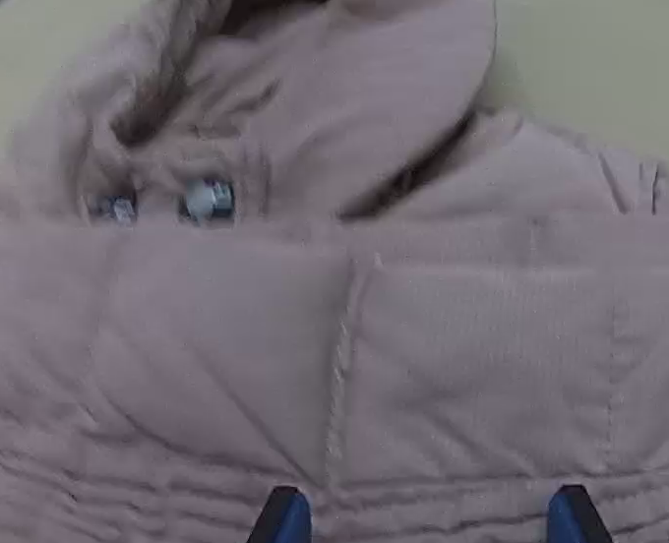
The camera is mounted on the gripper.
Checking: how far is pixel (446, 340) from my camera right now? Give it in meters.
0.143
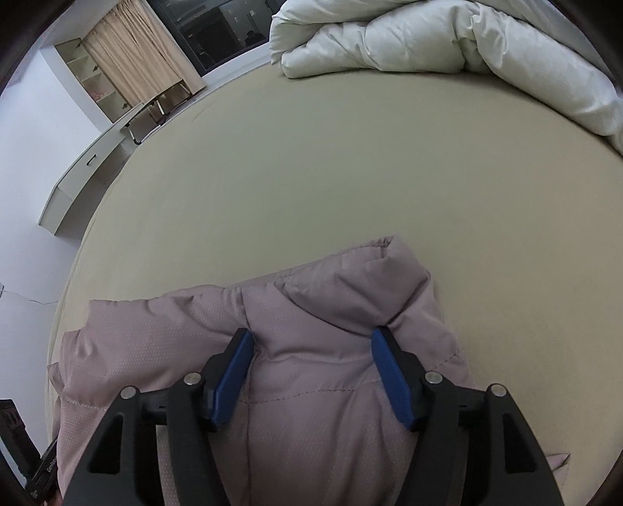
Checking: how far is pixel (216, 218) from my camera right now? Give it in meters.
0.219
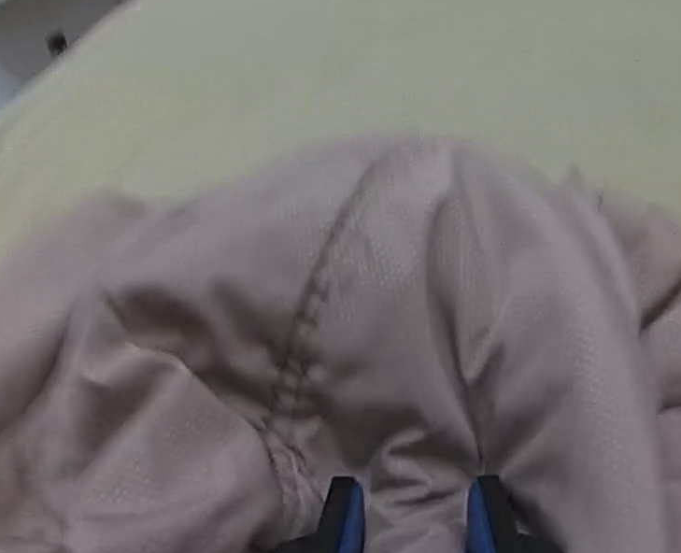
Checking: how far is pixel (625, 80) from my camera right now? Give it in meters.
0.348
